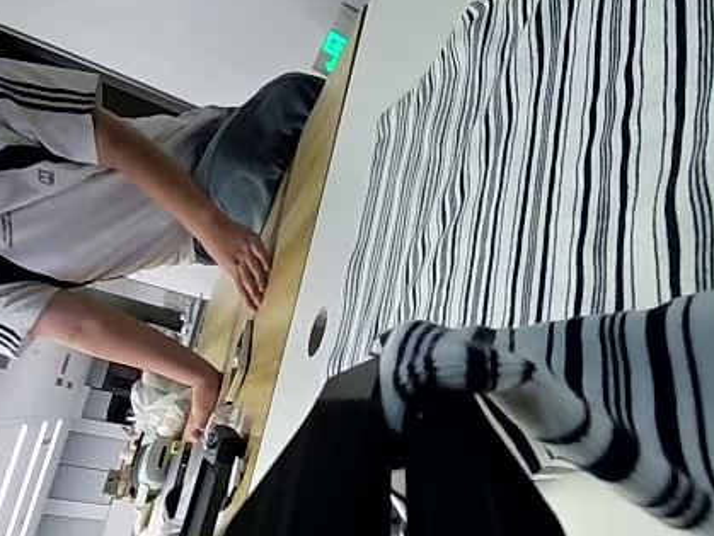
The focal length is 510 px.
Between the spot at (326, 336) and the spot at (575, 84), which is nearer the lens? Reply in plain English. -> Looking at the spot at (575, 84) and the spot at (326, 336), what sits nearer the lens is the spot at (575, 84).
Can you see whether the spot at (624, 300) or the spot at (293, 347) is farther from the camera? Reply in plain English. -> Looking at the spot at (624, 300) and the spot at (293, 347), the one further back is the spot at (293, 347).
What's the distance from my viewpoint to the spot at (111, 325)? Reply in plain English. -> The spot at (111, 325) appears at a camera distance of 998 mm.
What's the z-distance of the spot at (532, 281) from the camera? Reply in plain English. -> The image puts the spot at (532, 281) at a depth of 208 mm.
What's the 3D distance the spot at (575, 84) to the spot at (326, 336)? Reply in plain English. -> Between the spot at (575, 84) and the spot at (326, 336), the distance is 297 mm.
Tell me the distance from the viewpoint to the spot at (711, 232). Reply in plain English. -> The spot at (711, 232) is at a depth of 139 mm.
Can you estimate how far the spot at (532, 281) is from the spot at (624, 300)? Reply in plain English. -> Straight-line distance, the spot at (624, 300) to the spot at (532, 281): 52 mm.
